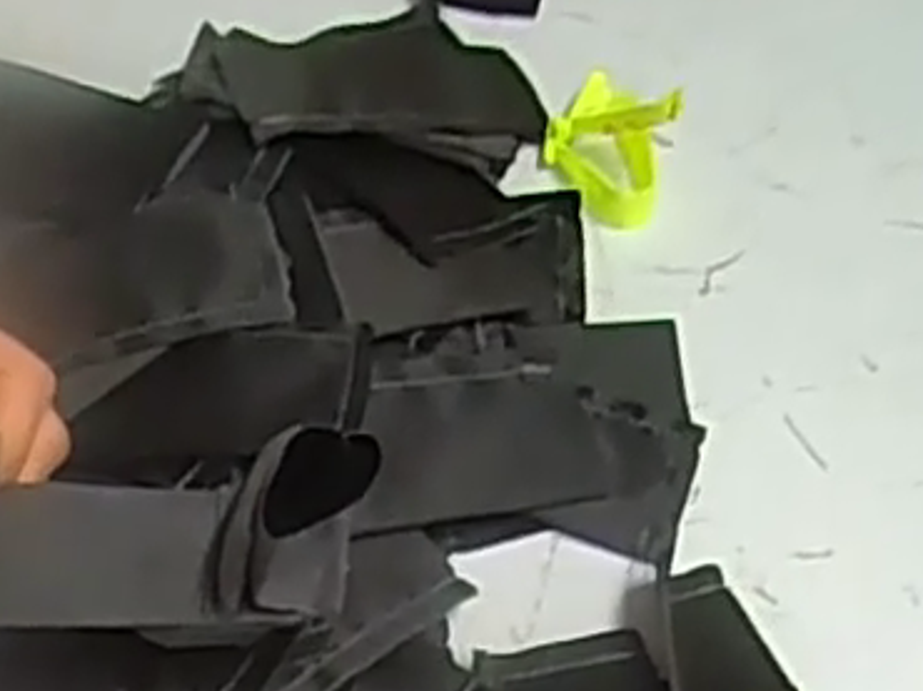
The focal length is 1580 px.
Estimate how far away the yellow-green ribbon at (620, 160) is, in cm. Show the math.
Opposite edges: (627, 92), (593, 221)
True span ≈ 4.6 cm
Span in the image = √((627 − 593)² + (221 − 92)²) = 133 px
Depth = focal length × true span / span in the image = 1580 × 4.6 / 133 = 54.6 cm
